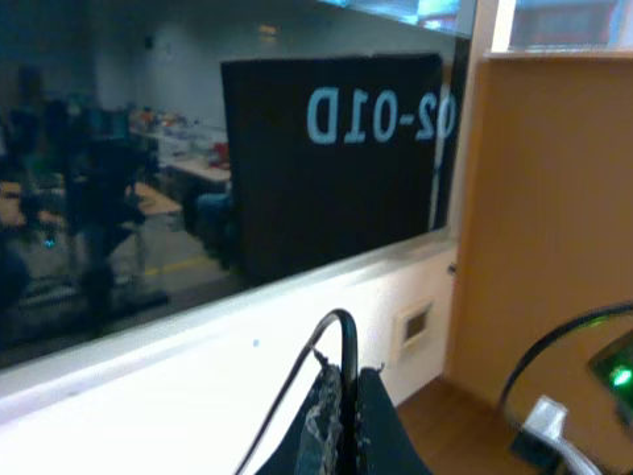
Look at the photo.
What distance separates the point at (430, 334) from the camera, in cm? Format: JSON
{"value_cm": 100.8}
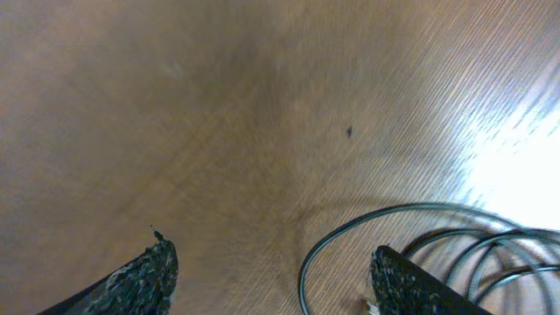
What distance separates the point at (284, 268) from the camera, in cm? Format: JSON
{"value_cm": 16.3}
